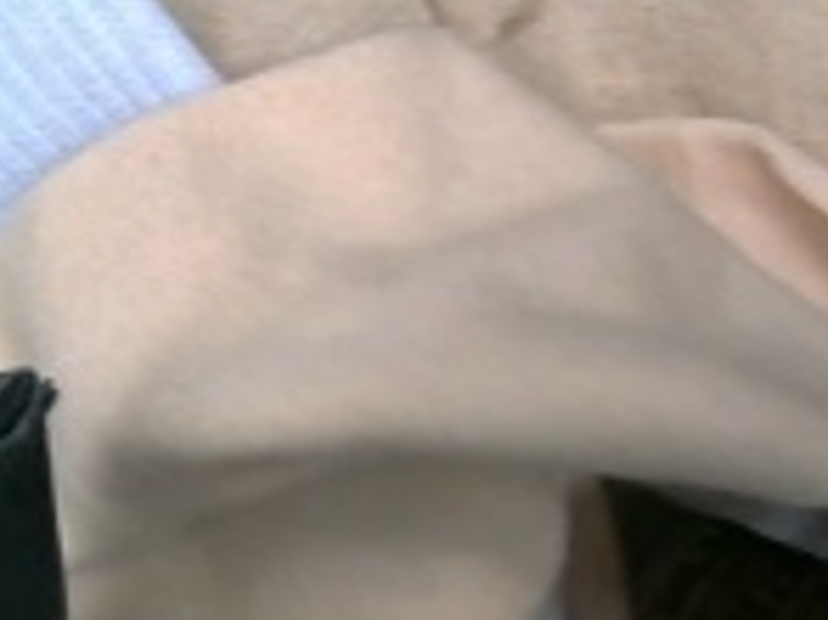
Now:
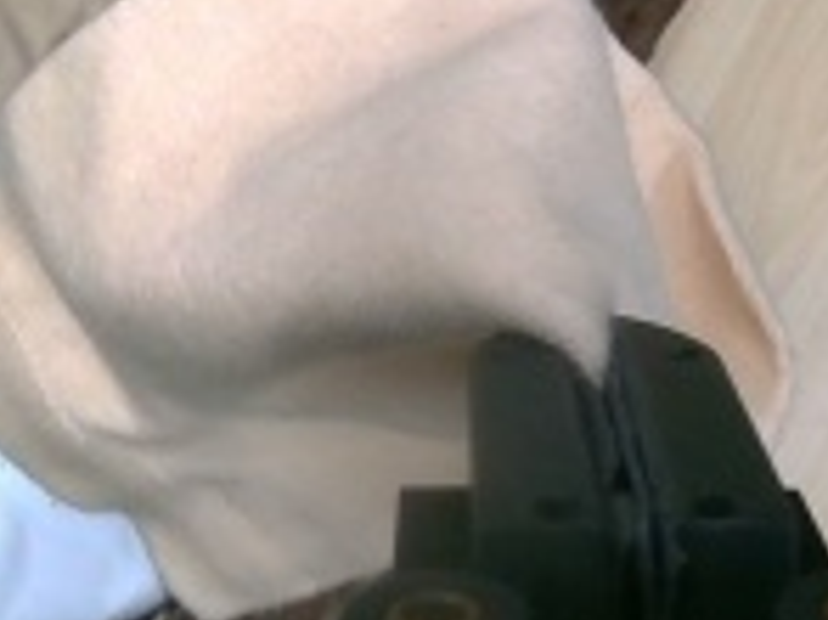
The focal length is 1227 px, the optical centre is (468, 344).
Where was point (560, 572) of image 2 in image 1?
on the gripper
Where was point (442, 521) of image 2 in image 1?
on the gripper
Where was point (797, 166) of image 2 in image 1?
out of view
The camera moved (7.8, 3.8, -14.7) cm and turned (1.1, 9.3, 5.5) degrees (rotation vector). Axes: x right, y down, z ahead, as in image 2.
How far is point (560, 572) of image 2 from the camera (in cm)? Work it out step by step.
Match in image 1: it moves with the camera, so can't triangulate
Depth by eye: about 8.0 cm
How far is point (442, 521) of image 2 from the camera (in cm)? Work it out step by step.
Match in image 1: it moves with the camera, so can't triangulate
Depth by eye: about 9.0 cm
